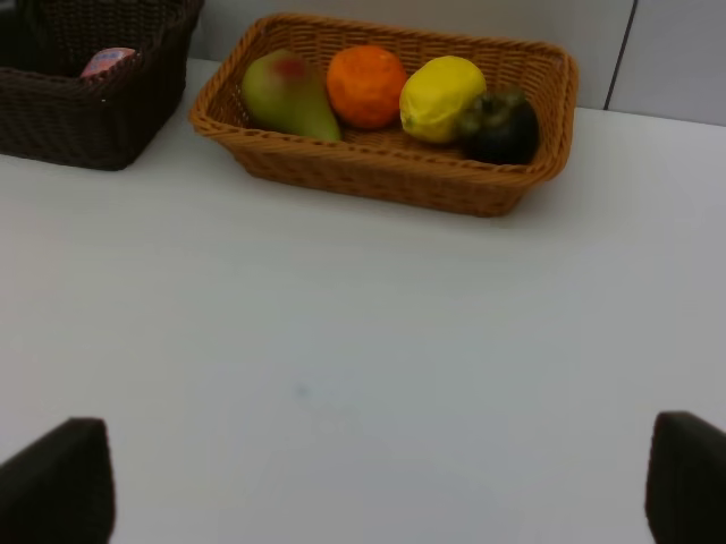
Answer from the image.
### What is the true length of the tan basket seen at (374,170), not its size in pixels? Answer in a sentence.
It comes to about 0.296 meters.

